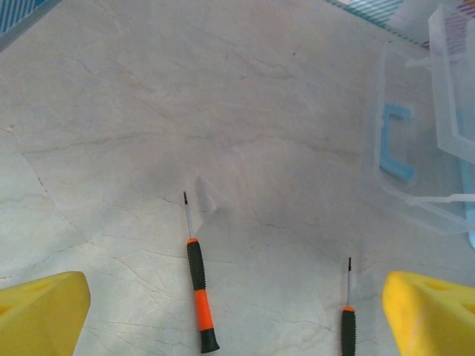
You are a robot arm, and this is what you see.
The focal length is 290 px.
Where does the screwdriver at x=210, y=345 lie vertically with respect to the gripper's line of approach, according to the wrist camera?
(A) up: 15 centimetres
(B) down: 15 centimetres

B

State the lateral offset of the screwdriver at x=210, y=345 with respect to the gripper tips. (in cm) Round it.

Left: 2 centimetres.

How far does the hand have to reach forward to get level with the screwdriver at x=210, y=345?
(A) 8 centimetres
(B) 12 centimetres

A

